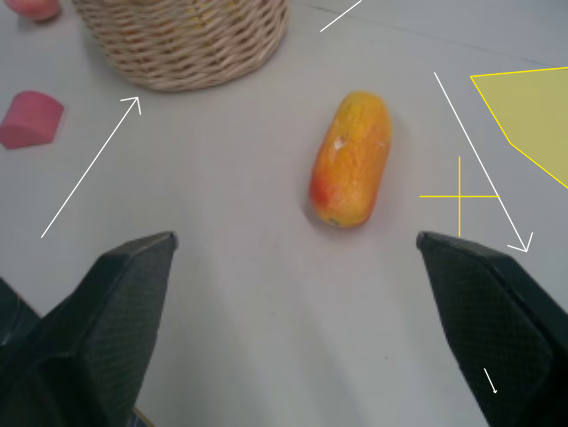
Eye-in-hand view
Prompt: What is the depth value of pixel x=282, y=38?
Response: 360 mm

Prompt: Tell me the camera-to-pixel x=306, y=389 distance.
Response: 196 mm

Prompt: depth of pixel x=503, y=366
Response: 66 mm

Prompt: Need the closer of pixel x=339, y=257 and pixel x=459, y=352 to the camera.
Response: Pixel x=459, y=352

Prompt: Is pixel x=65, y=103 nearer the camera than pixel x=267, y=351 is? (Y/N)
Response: N

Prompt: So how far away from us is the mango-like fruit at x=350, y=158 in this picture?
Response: 227 mm

